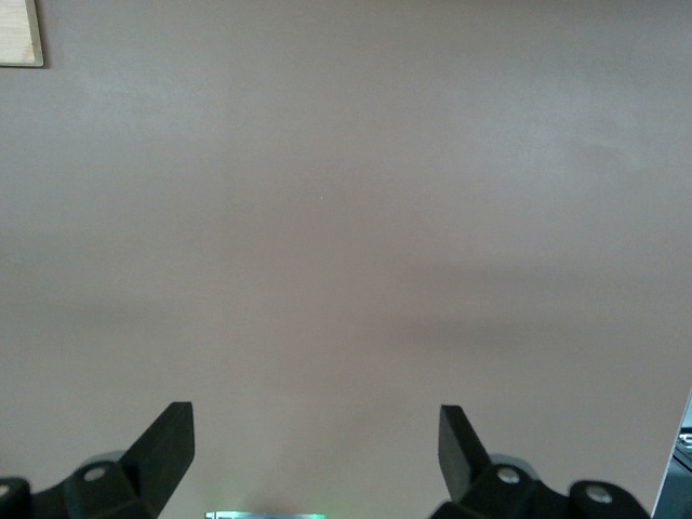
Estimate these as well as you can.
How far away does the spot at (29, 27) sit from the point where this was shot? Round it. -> 49 cm.
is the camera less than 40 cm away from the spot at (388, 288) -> Nope.
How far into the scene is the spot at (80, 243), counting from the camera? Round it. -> 56 cm.
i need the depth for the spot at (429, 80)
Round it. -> 54 cm.
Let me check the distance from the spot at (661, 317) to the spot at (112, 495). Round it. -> 77 cm.
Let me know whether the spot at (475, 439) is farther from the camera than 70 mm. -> Yep.
